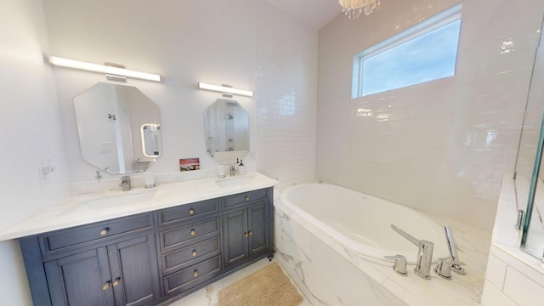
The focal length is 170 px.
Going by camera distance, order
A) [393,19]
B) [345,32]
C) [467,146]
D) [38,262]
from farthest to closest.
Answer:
[345,32] → [393,19] → [467,146] → [38,262]

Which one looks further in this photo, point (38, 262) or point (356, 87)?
point (356, 87)

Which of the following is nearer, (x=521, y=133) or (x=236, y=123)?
(x=521, y=133)

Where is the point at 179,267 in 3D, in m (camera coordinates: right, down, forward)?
(-0.73, 0.91, 1.31)

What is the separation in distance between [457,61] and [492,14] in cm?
31

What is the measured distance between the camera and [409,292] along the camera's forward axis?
0.80 m

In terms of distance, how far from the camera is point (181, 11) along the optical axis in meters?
1.61

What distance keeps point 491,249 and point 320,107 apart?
7.55ft

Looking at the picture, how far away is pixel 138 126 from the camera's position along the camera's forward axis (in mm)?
1519

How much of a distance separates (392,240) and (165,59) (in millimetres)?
2920

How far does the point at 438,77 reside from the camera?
1492 millimetres

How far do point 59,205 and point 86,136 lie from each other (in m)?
0.53

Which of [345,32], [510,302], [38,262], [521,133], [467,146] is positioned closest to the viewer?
[510,302]

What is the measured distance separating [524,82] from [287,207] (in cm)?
195

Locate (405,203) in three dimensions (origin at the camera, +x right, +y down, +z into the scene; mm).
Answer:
(1406, 535, 1747)

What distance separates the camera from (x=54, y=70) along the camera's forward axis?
1.24 meters

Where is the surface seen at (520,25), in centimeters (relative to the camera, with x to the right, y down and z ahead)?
(168, -86, 112)

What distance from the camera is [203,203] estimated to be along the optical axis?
1.37 meters

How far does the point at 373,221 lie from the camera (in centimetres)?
192

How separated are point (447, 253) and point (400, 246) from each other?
0.65 m

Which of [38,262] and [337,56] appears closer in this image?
[38,262]

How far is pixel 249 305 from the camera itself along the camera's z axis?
132 centimetres

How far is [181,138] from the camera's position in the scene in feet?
5.60
